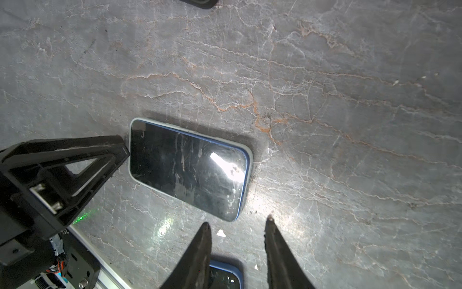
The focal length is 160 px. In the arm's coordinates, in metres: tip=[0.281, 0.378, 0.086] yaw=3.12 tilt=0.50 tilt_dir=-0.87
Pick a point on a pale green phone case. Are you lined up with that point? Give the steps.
Pale green phone case: pixel (133, 170)
Spot straight below the gripper: (260, 184)
Error right in the image ≈ -0.155 m
Error up in the image ≈ 0.004 m
Image right, in the arm's axes = (cos(yaw), sin(yaw)) = (cos(3.12), sin(3.12)) = (-1.000, 0.022)
Image up, in the arm's axes = (-sin(yaw), cos(yaw)) = (-0.022, -1.000)
Move = error right × image right + error up × image up = -0.155 × (-1.000, 0.022) + 0.004 × (-0.022, -1.000) = (0.155, -0.007) m
Goal = tip + move = (0.281, 0.378) + (0.155, -0.007) = (0.436, 0.371) m
Distance to move = √(0.155² + (-0.007)²) = 0.155 m
Lined up (within 0.02 m)? 0.155 ≥ 0.02, so no
